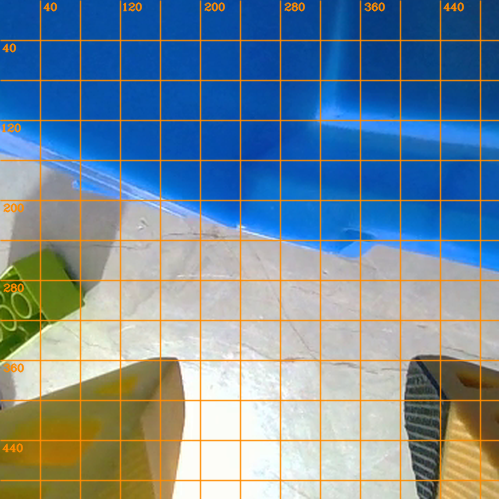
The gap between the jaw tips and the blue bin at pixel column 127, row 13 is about 67 millimeters.
